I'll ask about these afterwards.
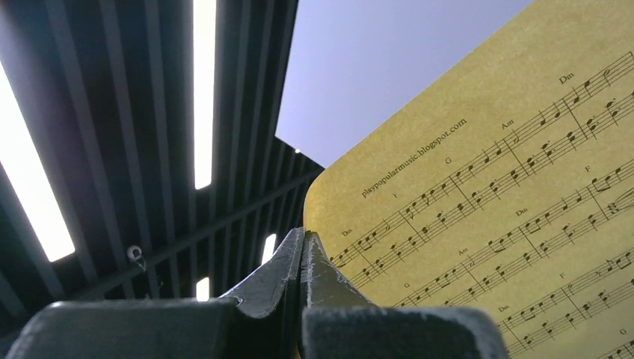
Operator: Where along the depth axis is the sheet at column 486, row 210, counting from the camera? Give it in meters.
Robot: 0.16 m.
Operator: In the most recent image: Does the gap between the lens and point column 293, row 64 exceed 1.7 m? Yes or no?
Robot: No.
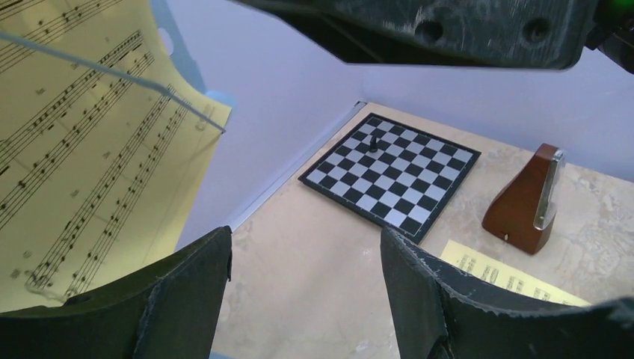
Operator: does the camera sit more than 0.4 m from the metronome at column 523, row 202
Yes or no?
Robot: Yes.
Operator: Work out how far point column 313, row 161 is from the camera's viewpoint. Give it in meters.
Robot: 0.83 m.
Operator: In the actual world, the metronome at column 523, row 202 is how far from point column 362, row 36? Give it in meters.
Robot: 0.54 m.
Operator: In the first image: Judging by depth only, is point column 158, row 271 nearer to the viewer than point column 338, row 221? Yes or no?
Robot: No.
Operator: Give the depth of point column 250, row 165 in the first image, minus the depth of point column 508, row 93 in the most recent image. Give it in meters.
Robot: 1.38 m.
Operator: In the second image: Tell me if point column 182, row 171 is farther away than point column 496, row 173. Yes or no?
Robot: No.
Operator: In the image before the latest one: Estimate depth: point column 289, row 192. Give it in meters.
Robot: 2.64 m.
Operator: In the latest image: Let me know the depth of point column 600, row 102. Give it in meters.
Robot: 0.65 m.
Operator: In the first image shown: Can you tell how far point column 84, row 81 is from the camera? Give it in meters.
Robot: 1.17 m.
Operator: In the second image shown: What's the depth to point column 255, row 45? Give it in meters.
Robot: 0.62 m.
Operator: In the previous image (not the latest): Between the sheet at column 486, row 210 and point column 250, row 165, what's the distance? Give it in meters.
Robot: 2.05 m.
